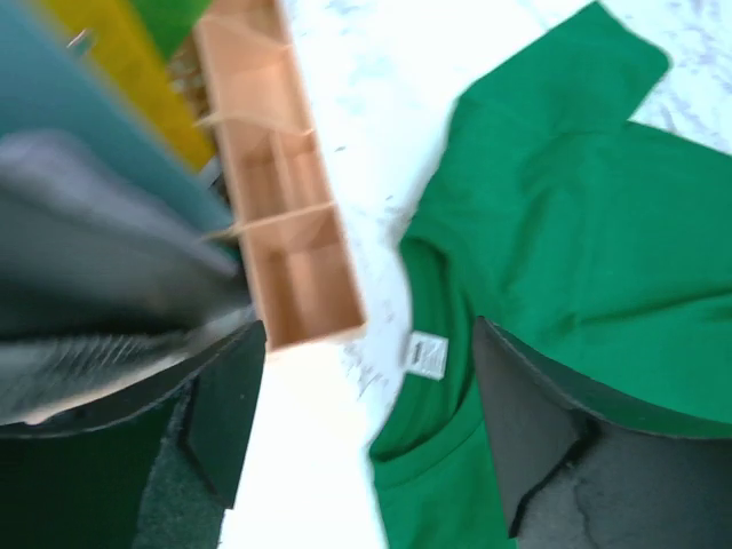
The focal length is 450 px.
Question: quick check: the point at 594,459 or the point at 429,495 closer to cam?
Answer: the point at 594,459

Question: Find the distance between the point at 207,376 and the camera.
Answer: 98 mm

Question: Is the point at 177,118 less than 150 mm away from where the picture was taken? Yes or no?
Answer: no

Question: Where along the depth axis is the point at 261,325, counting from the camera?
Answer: 146 mm

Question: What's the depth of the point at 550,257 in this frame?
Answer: 366 mm

